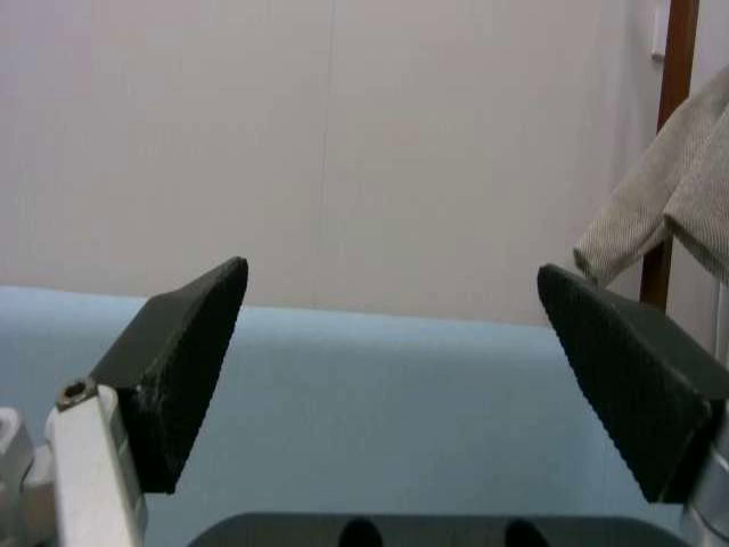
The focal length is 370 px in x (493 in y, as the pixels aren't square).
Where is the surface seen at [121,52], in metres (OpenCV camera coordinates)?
(-0.455, -0.319, 0.695)

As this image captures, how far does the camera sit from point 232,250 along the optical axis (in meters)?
0.767

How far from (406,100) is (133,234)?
600 millimetres

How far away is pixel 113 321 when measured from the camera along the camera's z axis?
604 mm

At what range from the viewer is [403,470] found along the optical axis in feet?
2.283

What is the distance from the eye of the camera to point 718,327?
3.154ft

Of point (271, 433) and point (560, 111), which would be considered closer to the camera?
point (271, 433)

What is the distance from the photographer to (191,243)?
29.37 inches

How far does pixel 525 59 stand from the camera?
33.98 inches

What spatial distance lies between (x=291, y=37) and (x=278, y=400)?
0.548 metres

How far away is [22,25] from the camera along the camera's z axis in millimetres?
661

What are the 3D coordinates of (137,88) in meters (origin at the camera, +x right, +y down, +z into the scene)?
(-0.429, -0.271, 0.704)

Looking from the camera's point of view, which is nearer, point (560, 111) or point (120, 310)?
point (120, 310)

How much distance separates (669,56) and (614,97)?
13.0 centimetres

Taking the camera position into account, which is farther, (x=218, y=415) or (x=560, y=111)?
(x=560, y=111)

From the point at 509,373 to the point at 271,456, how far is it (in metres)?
0.474

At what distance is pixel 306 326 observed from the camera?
68.7cm

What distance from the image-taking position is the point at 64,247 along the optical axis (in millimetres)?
695

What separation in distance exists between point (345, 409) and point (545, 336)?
0.432m

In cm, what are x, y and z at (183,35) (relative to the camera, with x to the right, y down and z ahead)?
(-34.6, -35.4, 71.8)

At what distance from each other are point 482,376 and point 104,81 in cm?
84.2
